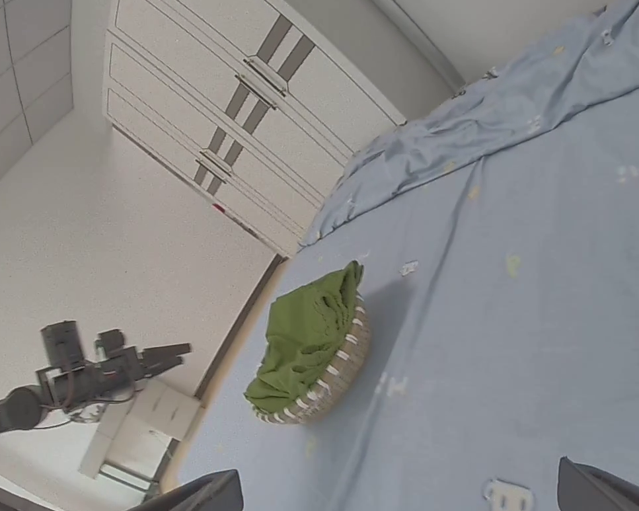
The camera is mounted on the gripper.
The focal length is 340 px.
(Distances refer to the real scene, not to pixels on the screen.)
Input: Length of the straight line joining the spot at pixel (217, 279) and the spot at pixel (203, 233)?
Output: Around 0.5 m.
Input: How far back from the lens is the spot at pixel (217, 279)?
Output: Around 3.5 m.
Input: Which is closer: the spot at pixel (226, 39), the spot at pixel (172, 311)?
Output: The spot at pixel (226, 39).
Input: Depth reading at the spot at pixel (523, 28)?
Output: Around 1.2 m.
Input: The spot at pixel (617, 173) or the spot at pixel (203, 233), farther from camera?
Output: The spot at pixel (203, 233).
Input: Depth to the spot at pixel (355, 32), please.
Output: Around 1.3 m.
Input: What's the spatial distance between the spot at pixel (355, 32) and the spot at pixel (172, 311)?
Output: Around 2.9 m.
